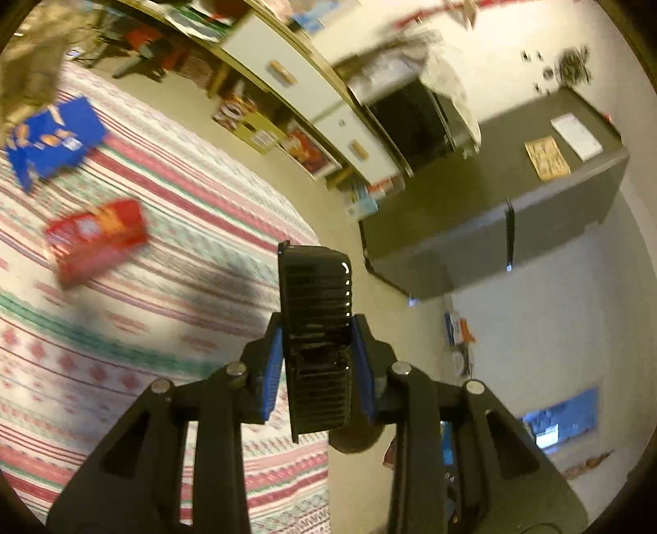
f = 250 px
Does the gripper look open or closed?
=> Mostly closed
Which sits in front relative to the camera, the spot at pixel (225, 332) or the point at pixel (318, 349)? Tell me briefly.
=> the point at pixel (318, 349)
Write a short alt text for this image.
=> A black gripper over a room with a striped patterned cloth, colourful packets and a grey cabinet.
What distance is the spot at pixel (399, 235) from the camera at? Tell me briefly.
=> Close to 122.6 centimeters.
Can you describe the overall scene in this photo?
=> A wide-angle view looks into a room with a striped, patterned cloth spread out on the left and a red packet and a blue packet lying on it. White drawers and shelves of assorted items run along the top, and a large dark grey cabinet stands on the right. Black gripper parts reach in from the bottom, with a black ribbed piece between them.
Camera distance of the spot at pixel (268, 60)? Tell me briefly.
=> Somewhere near 63.1 centimeters.
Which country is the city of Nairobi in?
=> Kenya
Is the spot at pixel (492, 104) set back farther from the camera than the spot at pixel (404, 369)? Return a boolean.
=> true
